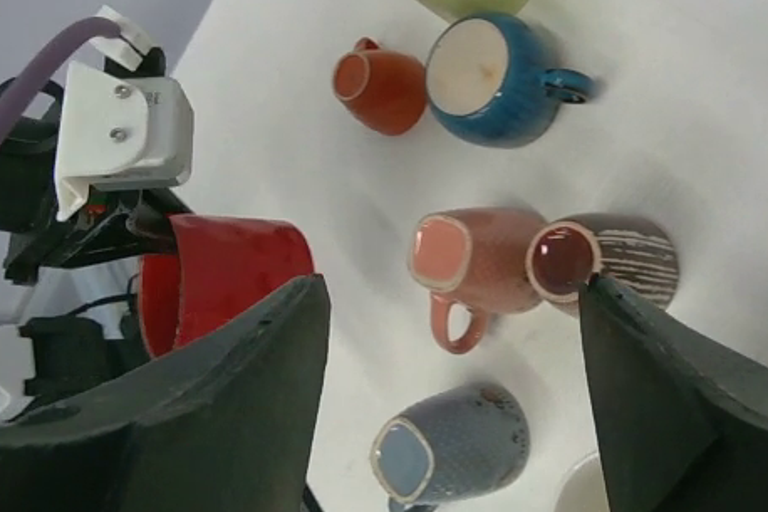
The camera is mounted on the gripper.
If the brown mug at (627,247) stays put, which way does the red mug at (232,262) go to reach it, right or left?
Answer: right
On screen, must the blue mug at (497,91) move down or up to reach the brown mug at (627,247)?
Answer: down
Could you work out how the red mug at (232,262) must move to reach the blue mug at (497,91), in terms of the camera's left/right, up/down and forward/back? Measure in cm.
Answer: right 15.1cm, up 10.1cm, forward 2.7cm
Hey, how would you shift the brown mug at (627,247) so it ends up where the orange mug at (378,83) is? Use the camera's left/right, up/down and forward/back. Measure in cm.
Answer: left 14.6cm, up 11.2cm, forward 14.0cm
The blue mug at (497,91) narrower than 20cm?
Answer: yes
